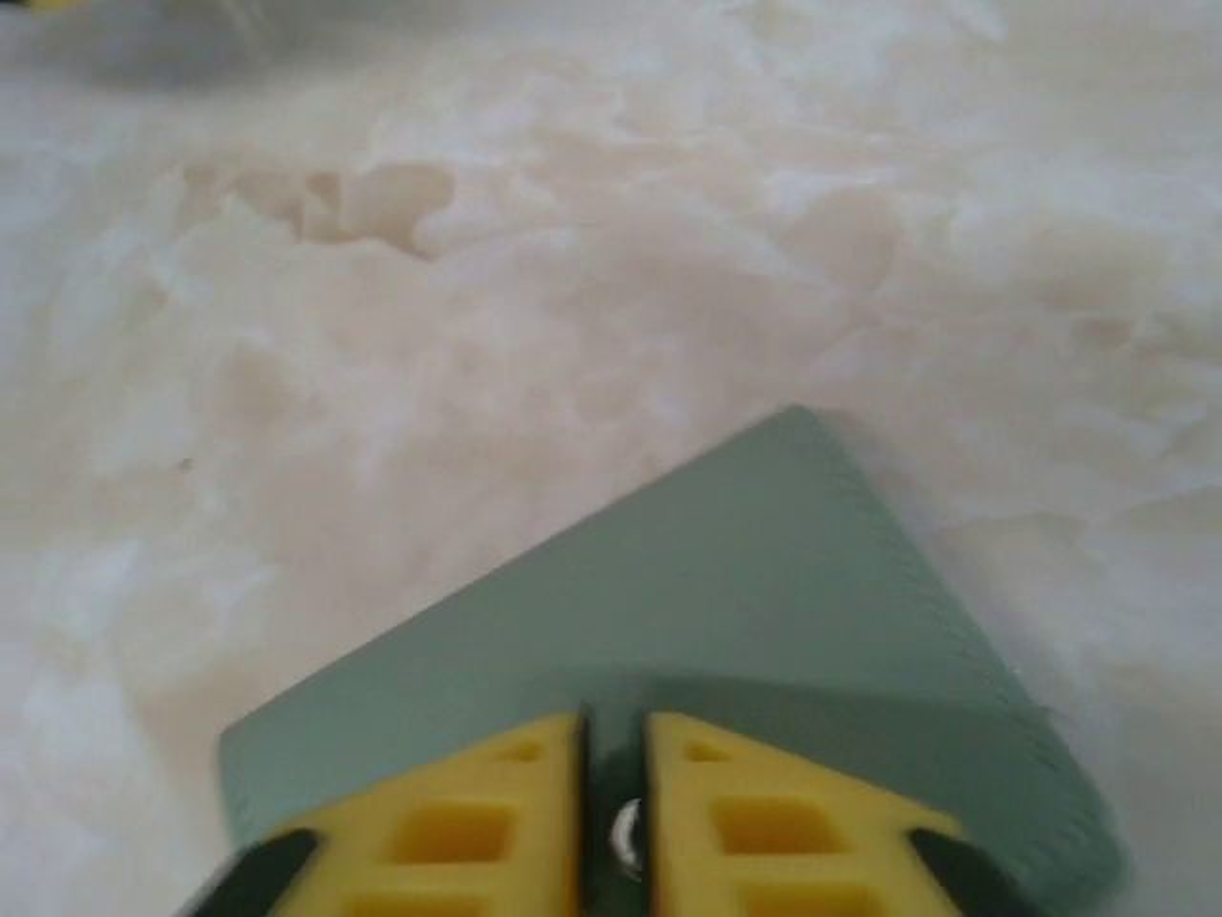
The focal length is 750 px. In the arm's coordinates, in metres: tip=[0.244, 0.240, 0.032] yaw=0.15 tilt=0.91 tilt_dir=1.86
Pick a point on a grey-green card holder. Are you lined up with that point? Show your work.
Grey-green card holder: at (764, 612)
Where the gripper would land, going straight down: (620, 752)
Error right in the picture ≈ 0.020 m
Error up in the picture ≈ 0.017 m
Picture right, in the arm's axes = (cos(yaw), sin(yaw)) = (cos(0.15), sin(0.15)) = (0.989, 0.149)
Picture up, in the arm's axes = (-sin(yaw), cos(yaw)) = (-0.149, 0.989)
Move = error right × picture right + error up × picture up = 0.020 × (0.989, 0.149) + 0.017 × (-0.149, 0.989) = (0.017, 0.020) m
Target = tip + move = (0.244, 0.240) + (0.017, 0.020) = (0.261, 0.260) m
Length of the move = √(0.017² + 0.020²) = 0.026 m
Lined up (within 0.02 m)? 0.026 ≥ 0.02, so no
